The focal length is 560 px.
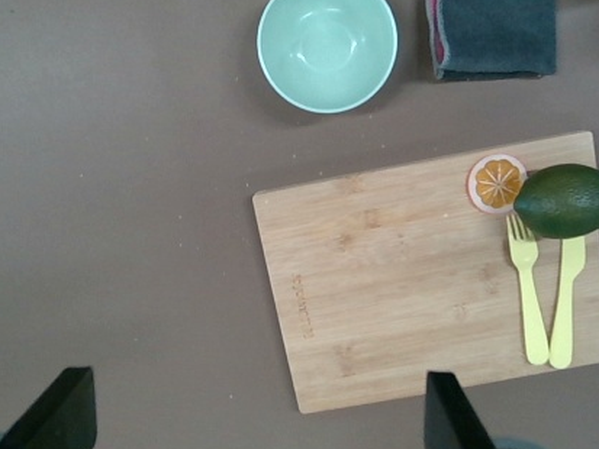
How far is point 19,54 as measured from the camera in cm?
53.5

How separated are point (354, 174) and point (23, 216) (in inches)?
13.35

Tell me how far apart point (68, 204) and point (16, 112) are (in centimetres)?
10.5

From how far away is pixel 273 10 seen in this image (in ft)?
1.544

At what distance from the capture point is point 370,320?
1.885 ft

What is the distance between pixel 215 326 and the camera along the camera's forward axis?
0.595m

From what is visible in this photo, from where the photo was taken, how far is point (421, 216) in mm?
545

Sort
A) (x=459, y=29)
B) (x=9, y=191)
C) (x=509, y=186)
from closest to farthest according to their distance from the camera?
(x=459, y=29), (x=509, y=186), (x=9, y=191)

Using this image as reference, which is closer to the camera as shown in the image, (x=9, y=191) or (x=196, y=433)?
(x=9, y=191)

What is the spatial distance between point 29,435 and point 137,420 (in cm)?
54.5

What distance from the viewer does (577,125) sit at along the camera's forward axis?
0.531m

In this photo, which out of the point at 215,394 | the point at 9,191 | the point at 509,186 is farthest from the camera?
the point at 215,394

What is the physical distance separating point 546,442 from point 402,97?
399 millimetres

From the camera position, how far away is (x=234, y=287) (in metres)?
0.584

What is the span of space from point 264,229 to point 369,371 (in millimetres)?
183

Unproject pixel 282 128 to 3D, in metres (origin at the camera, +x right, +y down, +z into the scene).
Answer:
(-0.017, -0.094, 0.543)

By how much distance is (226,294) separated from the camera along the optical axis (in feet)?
1.922

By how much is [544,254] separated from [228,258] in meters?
0.312

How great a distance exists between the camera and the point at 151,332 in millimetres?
599

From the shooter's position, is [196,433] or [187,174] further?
[196,433]

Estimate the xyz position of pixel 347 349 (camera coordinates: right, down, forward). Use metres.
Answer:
(0.049, 0.127, 0.584)

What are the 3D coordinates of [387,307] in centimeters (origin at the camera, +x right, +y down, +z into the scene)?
(8.9, 8.3, 57.0)

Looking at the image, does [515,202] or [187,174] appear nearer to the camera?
[515,202]
